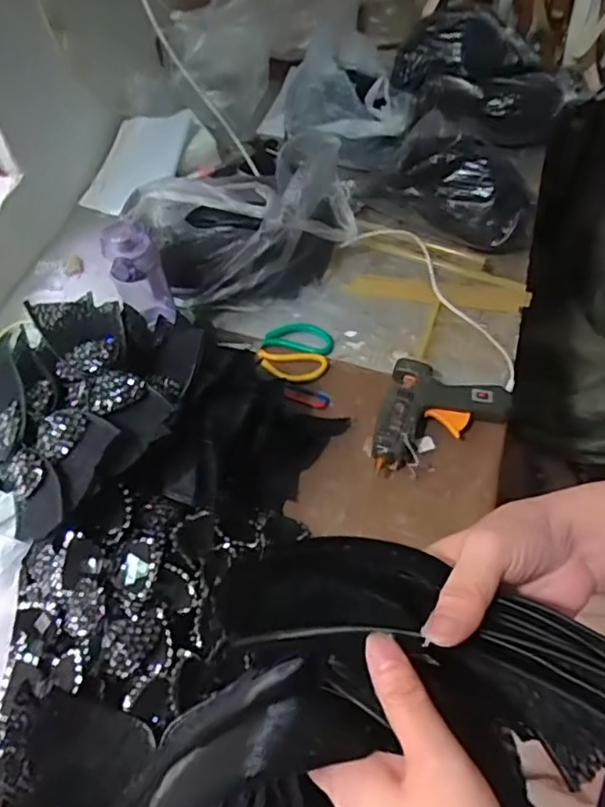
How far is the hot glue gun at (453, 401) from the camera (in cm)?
79.4
